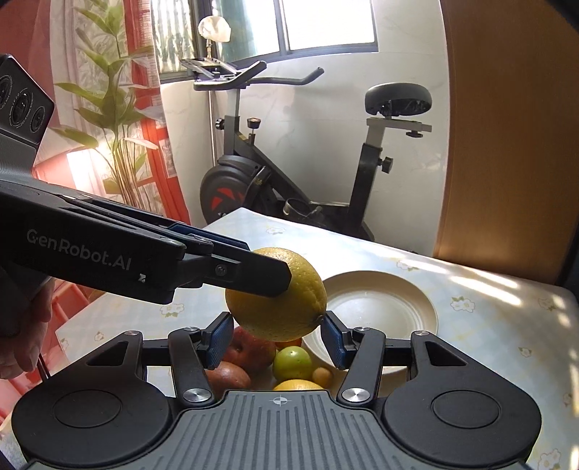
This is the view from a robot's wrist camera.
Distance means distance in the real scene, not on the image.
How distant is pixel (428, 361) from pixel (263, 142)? Approximately 138.1 cm.
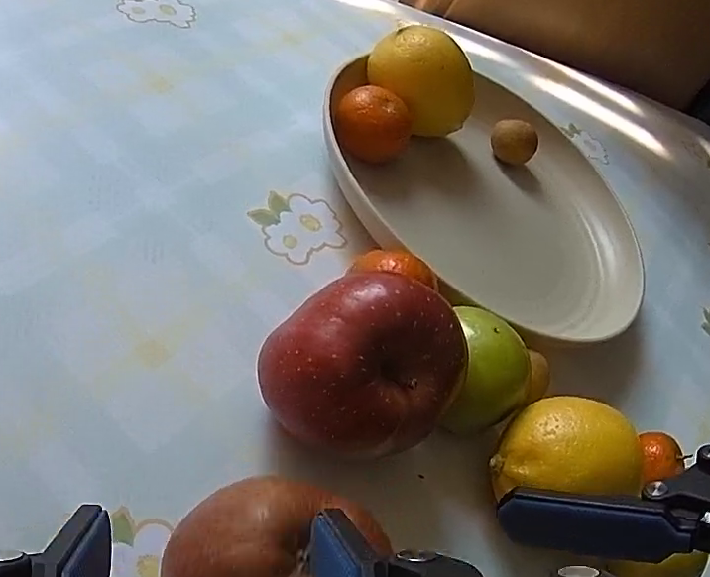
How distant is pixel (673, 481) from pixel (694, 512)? Approximately 1.3 cm.
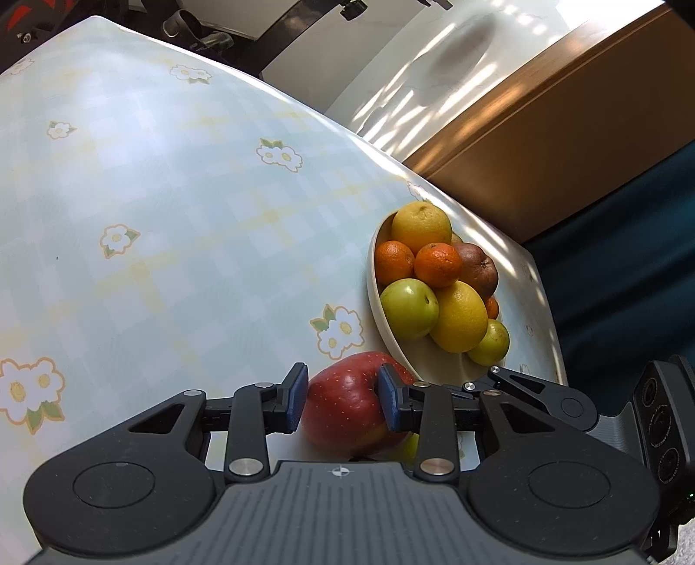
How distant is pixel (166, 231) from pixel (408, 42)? Approximately 81.8 cm.
